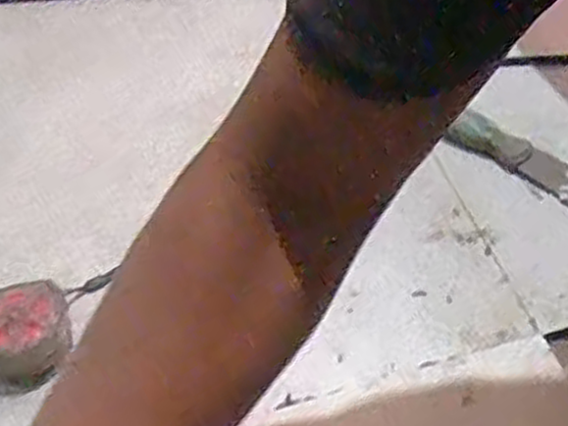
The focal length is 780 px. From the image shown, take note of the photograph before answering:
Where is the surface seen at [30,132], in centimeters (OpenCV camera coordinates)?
(-22.4, -7.2, 69.3)

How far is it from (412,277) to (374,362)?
79 millimetres

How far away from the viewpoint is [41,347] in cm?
53.9

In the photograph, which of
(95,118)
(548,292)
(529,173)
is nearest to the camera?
(548,292)

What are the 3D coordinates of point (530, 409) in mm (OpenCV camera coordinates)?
(160, 127, 503)

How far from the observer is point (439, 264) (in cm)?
59.6

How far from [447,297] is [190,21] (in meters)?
0.35

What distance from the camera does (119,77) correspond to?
2.346 ft

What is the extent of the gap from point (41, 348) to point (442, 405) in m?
0.28

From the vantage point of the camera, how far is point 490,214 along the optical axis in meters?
0.62

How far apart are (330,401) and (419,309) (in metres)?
0.10

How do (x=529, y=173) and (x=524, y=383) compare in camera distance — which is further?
(x=529, y=173)

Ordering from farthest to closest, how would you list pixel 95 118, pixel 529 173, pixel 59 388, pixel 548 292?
1. pixel 95 118
2. pixel 529 173
3. pixel 548 292
4. pixel 59 388

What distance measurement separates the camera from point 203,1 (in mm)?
716

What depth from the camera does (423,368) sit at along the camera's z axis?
0.54 m

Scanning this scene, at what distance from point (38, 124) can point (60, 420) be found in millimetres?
419

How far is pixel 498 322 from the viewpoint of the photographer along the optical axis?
22.07 inches

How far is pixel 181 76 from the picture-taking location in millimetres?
744

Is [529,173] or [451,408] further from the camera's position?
[529,173]

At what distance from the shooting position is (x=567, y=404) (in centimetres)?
49.7

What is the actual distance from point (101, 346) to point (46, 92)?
1.339 feet

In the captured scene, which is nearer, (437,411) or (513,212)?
(437,411)

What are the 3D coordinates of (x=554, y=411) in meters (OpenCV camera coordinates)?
(0.173, 0.127, 0.496)
